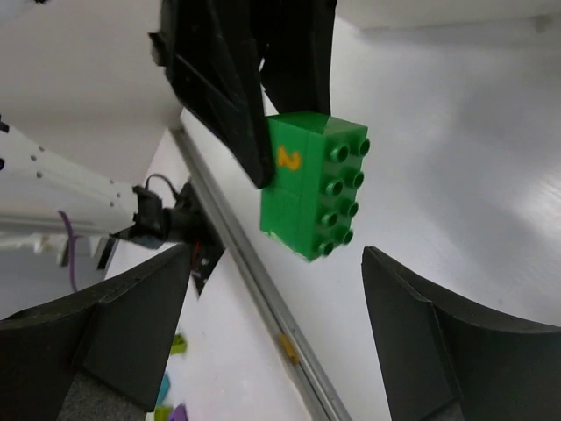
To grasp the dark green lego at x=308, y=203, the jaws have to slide right.
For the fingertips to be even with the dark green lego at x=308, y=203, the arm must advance 2.2 cm.
